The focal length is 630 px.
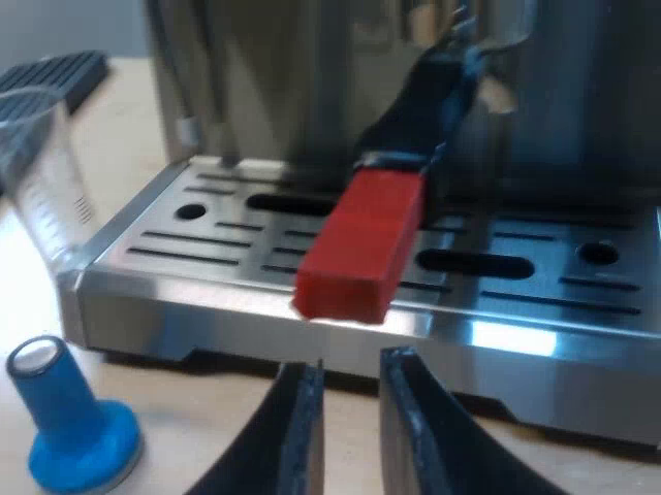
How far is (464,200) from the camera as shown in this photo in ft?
1.15

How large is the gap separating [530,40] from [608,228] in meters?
0.10

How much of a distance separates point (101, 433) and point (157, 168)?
0.976 feet

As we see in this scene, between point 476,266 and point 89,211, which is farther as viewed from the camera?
point 89,211

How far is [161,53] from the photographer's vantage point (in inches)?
14.61

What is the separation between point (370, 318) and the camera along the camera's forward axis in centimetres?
15.1

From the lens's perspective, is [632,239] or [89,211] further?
[89,211]

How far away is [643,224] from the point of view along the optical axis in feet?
1.05

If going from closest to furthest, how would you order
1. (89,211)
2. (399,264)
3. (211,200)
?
(399,264) → (211,200) → (89,211)

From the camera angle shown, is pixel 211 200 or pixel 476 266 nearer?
pixel 476 266

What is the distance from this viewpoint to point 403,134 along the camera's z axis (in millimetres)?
188

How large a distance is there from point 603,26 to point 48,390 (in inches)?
11.71

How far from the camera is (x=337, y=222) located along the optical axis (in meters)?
0.16

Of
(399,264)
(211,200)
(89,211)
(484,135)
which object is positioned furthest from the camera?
(89,211)

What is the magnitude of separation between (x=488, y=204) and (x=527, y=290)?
2.90 inches

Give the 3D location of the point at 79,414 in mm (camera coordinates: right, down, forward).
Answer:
(-114, 68, 279)

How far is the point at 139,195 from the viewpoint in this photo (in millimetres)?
395

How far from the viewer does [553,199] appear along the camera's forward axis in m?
0.34

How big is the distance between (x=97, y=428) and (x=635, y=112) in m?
0.30

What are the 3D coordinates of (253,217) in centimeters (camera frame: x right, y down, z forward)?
(-4.9, -2.4, 35.9)

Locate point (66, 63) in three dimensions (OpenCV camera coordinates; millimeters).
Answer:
(-312, -224, 727)

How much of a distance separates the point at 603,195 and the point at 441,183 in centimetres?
19.0

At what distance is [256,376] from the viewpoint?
338mm
